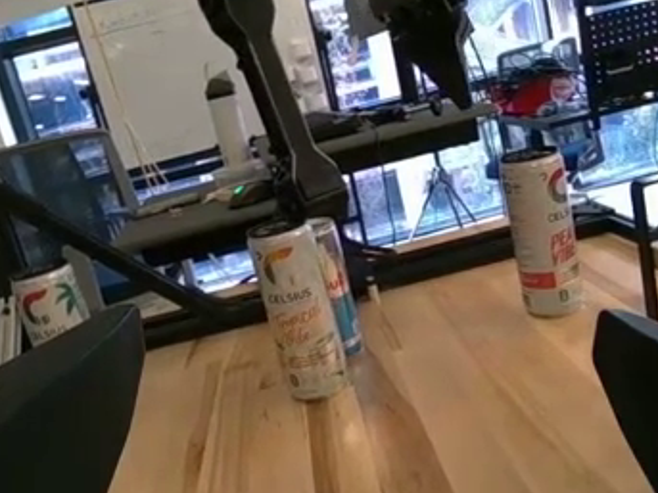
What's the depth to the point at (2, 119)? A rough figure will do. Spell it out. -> eleven feet
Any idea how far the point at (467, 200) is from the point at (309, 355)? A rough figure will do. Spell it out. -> ten feet
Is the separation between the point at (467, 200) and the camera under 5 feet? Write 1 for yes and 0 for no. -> 0
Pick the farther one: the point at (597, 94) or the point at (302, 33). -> the point at (302, 33)
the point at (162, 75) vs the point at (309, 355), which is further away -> the point at (162, 75)
